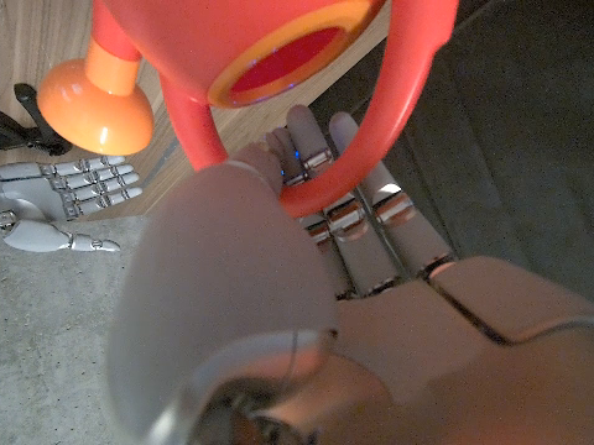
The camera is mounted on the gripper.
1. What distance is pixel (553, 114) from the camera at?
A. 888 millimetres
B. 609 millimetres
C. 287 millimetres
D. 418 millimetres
D
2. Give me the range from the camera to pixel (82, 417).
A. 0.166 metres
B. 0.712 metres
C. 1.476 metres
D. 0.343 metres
B
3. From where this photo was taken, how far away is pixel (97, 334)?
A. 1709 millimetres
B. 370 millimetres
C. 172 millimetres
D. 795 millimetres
D
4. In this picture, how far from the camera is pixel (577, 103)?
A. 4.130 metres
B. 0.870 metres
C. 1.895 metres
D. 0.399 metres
D
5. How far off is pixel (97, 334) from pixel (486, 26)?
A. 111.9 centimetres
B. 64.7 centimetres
A
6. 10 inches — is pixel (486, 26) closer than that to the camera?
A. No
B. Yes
A
